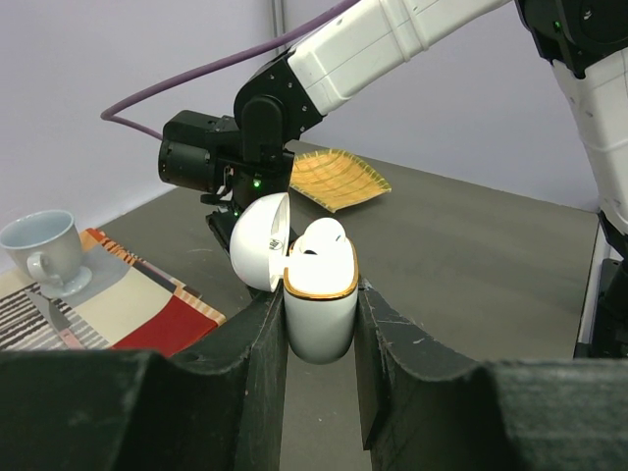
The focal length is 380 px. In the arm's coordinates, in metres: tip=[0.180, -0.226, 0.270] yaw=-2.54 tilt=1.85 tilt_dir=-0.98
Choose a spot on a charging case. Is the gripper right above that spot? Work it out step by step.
Charging case: at (317, 269)
Spot straight below the gripper: (321, 285)
Error right in the picture ≈ 0.000 m
Error up in the picture ≈ -0.025 m (as if seen from straight overhead; perspective puts the point's pixel above the landing spot)
Picture right, in the arm's axes = (cos(yaw), sin(yaw)) = (cos(-2.54), sin(-2.54)) = (-0.824, -0.566)
Picture up, in the arm's axes = (-sin(yaw), cos(yaw)) = (0.566, -0.824)
Move = error right · picture right + error up · picture up = 0.000 · (-0.824, -0.566) + (-0.025) · (0.566, -0.824) = (-0.014, 0.021) m
Target = tip + move = (0.180, -0.226) + (-0.014, 0.021) = (0.166, -0.205) m
Length of the move = √((-0.014)² + 0.021²) = 0.025 m
Lined up (within 0.02 m)? 0.025 ≥ 0.02, so no
